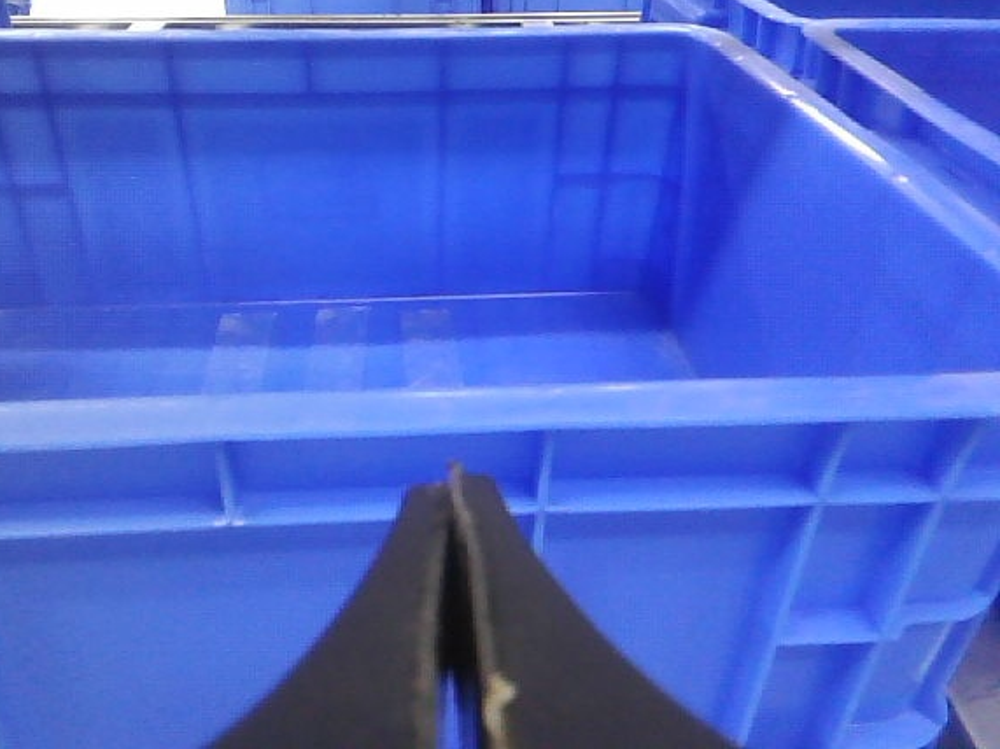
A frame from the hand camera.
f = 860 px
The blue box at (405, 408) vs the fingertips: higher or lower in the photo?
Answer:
higher
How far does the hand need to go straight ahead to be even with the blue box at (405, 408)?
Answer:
2.3 inches
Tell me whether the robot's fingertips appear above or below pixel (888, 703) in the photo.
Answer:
above
